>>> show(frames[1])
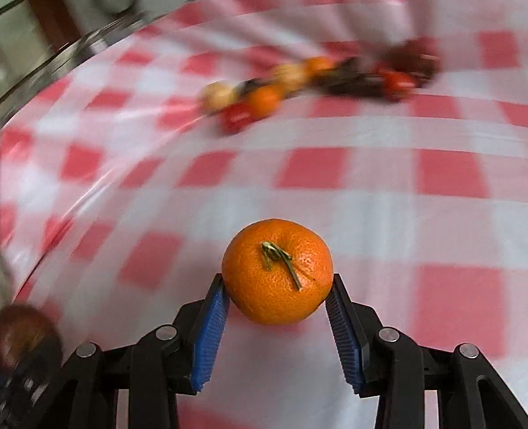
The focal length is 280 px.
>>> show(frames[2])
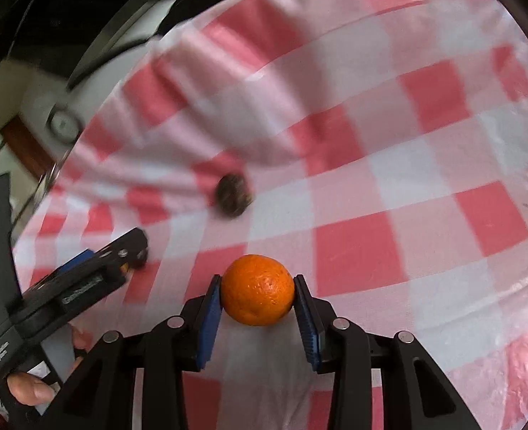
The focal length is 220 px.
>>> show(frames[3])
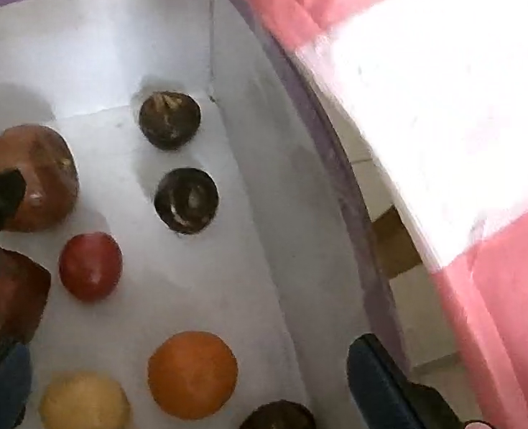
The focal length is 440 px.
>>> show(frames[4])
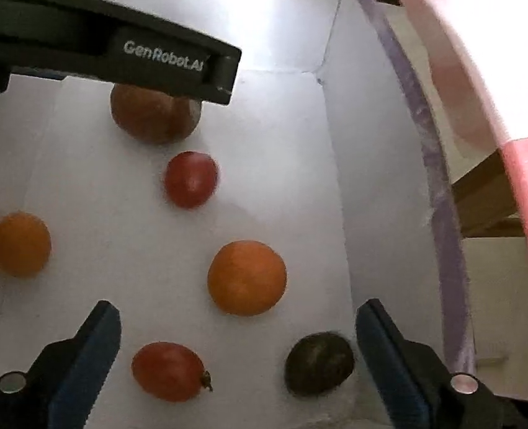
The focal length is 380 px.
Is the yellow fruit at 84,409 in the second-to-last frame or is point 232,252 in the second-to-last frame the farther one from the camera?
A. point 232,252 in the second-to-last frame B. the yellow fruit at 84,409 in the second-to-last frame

A. point 232,252 in the second-to-last frame

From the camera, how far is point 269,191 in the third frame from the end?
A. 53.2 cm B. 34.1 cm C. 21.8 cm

C. 21.8 cm

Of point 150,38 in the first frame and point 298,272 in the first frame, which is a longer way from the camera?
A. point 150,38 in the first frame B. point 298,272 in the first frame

A. point 150,38 in the first frame

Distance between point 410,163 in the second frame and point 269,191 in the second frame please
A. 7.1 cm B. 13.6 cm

B. 13.6 cm

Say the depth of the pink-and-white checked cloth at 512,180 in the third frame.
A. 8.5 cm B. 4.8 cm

A. 8.5 cm

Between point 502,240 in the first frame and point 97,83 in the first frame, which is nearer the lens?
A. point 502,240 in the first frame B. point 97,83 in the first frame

A. point 502,240 in the first frame

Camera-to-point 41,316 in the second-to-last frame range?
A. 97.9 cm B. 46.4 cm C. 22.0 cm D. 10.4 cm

C. 22.0 cm

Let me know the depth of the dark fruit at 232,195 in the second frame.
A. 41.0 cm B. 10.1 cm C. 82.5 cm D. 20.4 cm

D. 20.4 cm

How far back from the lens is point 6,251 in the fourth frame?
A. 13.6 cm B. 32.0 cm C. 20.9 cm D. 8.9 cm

C. 20.9 cm

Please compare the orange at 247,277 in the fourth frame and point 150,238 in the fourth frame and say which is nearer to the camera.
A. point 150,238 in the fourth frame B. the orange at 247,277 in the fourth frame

B. the orange at 247,277 in the fourth frame

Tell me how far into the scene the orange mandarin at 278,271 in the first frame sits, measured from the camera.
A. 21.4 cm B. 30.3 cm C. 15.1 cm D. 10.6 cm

D. 10.6 cm

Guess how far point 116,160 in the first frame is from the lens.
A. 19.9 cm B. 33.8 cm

B. 33.8 cm

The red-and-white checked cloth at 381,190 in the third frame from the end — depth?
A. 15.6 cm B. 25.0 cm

A. 15.6 cm

